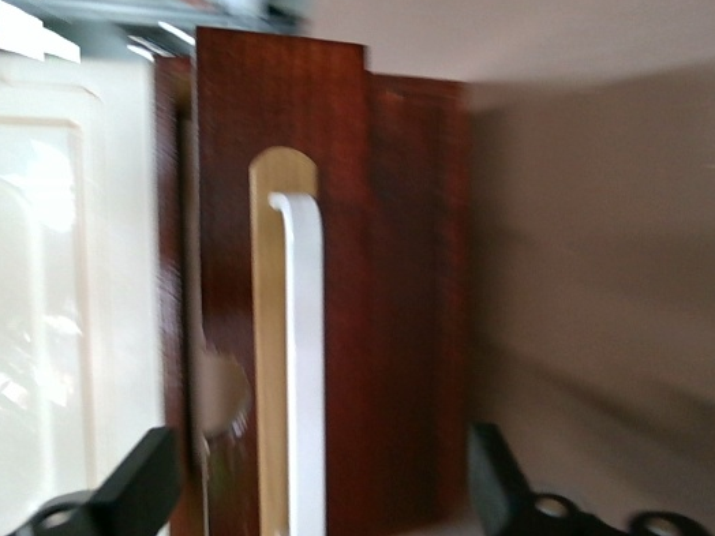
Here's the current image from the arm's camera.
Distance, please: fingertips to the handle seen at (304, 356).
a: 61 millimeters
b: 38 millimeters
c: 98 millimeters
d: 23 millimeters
a: 61 millimeters
